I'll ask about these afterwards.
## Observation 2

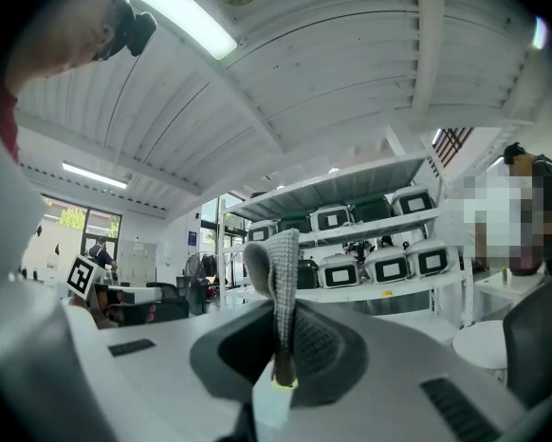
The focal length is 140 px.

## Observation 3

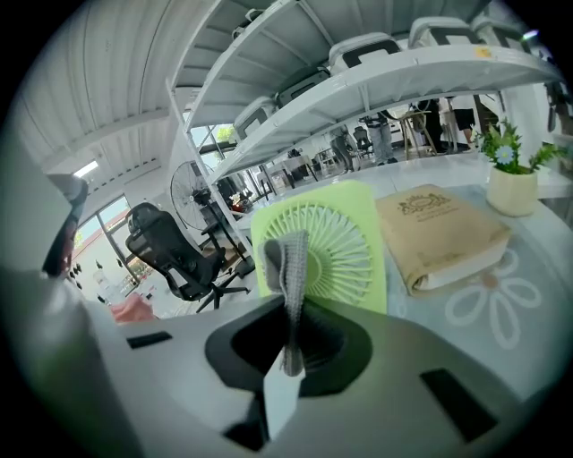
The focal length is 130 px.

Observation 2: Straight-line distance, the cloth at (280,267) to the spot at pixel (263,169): 2.19 metres.
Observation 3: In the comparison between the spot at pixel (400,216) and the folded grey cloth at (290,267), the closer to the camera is the folded grey cloth at (290,267).
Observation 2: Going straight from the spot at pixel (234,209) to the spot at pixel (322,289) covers 1.14 metres.
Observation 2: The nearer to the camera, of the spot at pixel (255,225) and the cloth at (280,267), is the cloth at (280,267).
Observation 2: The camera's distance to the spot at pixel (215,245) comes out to 5.02 metres.
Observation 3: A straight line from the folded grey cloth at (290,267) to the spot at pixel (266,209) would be 0.08 metres long.
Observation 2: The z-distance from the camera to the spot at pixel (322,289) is 1.01 metres.
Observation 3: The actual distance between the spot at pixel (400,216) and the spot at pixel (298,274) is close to 0.21 metres.
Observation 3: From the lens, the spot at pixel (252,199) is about 4.50 metres away.
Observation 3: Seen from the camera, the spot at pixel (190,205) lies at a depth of 2.98 metres.
